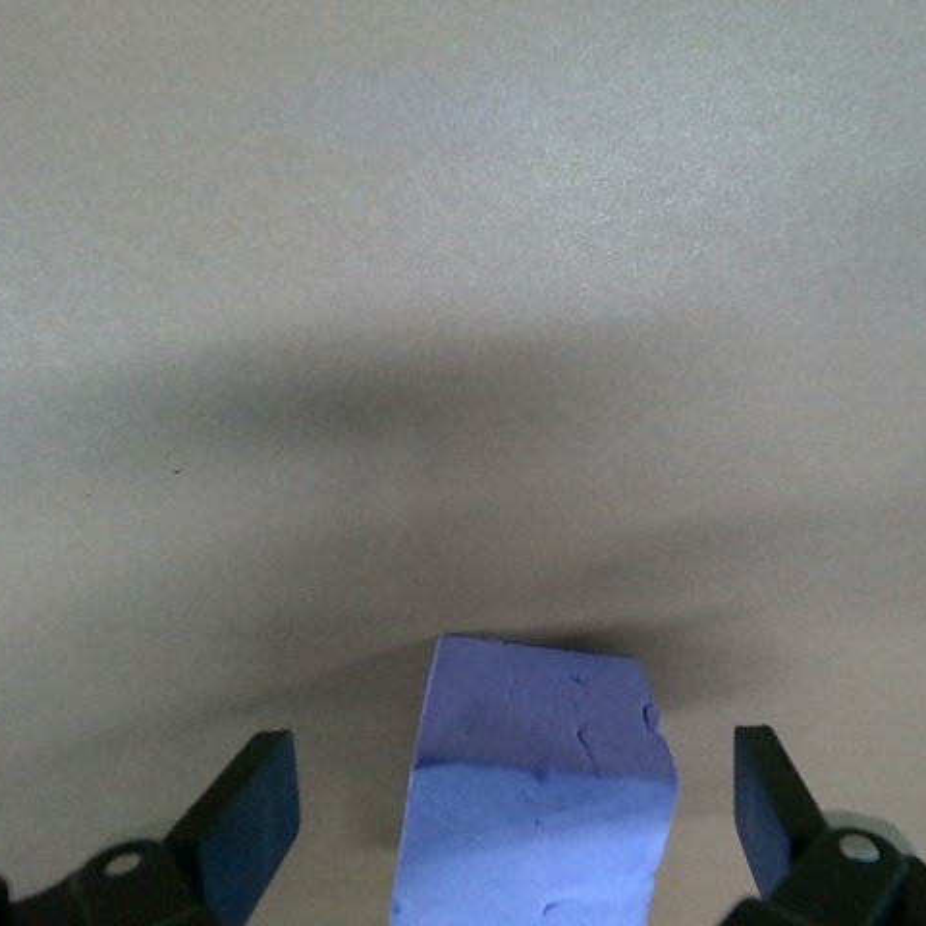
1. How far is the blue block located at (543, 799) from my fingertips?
~1.7 centimetres
